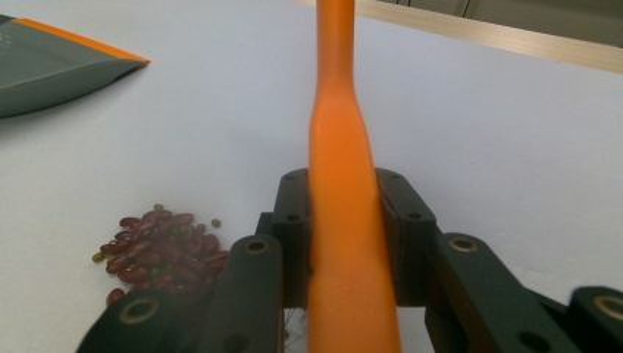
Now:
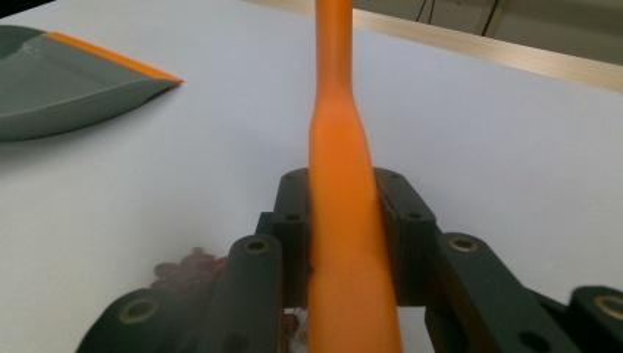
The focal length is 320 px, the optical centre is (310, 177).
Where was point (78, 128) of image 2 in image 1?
[49, 107]
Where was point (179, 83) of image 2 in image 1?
[147, 63]
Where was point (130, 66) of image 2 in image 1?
[98, 49]
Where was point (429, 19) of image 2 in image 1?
[409, 2]
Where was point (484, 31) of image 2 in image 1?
[464, 12]
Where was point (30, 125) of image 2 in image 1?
[0, 103]
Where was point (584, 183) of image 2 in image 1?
[511, 139]
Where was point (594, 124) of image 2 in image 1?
[528, 89]
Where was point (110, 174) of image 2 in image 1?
[80, 146]
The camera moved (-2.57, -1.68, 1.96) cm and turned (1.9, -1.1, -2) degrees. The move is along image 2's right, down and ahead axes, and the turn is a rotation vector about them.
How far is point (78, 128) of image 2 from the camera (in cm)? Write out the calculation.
Match in image 1: (49, 107)
Lens distortion: small
Without the rotation = (49, 107) rotated by (-1.9, 1.1, 2) degrees = (63, 110)
Shift in y = 110 - 128 = -18 px
Pixels from centre = 110 - 177 = -67 px
Depth = (focal length · move down - pixels from centre · move ahead) / shift = (320 · (-1.68) - (-67) · 1.96) / (-18) = (-537.6 - (-131.32)) / (-18) = -406.28 / (-18) = 22.6 cm
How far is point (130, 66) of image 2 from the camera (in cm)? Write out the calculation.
Match in image 1: (98, 49)
Lens distortion: small
Without the rotation = (98, 49) rotated by (-1.9, 1.1, 2) degrees = (114, 56)
Shift in x = 114 - 130 = -16 px
Pixels from centre = 114 - 310 = -196 px
Depth = (focal length · move right - pixels from centre · move ahead) / shift = (320 · (-2.57) - (-196) · 1.96) / (-16) = (-822.4 - (-384.16)) / (-16) = -438.24 / (-16) = 27.4 cm
